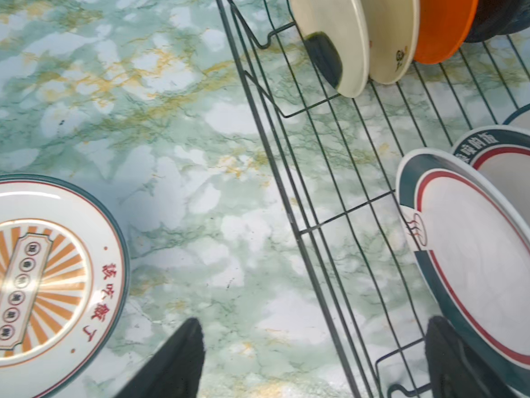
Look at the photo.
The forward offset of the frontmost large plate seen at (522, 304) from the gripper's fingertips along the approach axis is 8.5 centimeters.
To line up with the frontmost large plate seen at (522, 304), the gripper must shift right.
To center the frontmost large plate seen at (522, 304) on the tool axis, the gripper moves 14.8 centimeters to the right and 8.8 centimeters down.
